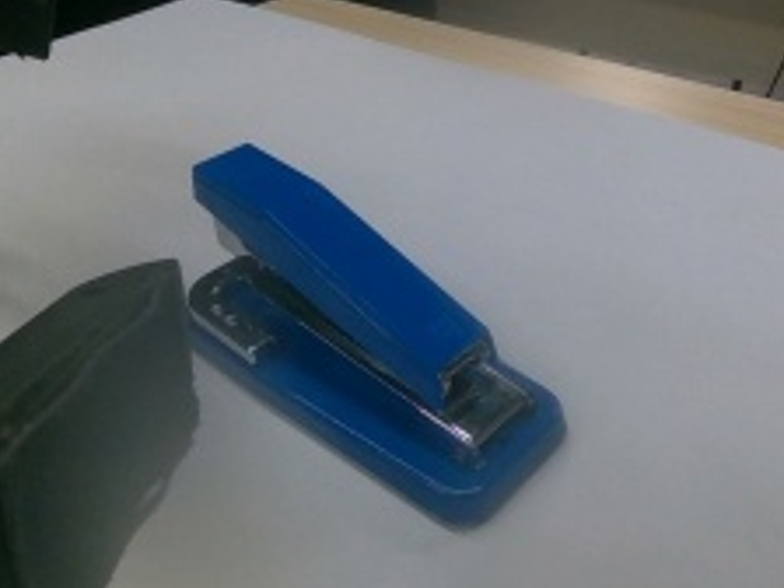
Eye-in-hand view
Looking at the stapler at (330, 323), how wide is it?
(a) 3.8 centimetres
(b) 5.8 centimetres
(b)
